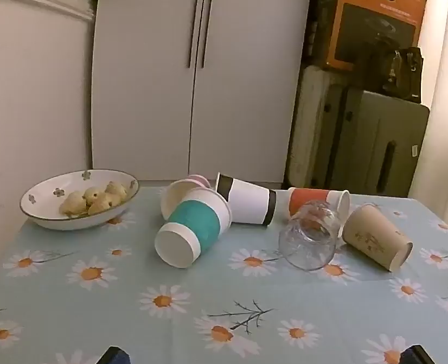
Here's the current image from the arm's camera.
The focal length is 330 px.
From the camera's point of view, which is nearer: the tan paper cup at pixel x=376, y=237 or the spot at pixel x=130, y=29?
the tan paper cup at pixel x=376, y=237
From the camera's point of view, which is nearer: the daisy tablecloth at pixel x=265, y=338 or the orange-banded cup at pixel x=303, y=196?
the daisy tablecloth
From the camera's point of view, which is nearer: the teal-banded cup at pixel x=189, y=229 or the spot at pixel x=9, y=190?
the teal-banded cup at pixel x=189, y=229
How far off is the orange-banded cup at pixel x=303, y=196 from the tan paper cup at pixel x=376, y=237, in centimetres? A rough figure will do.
13 cm
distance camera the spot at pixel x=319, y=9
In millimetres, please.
1436 mm
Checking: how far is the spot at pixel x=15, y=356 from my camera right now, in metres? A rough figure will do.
0.24 m
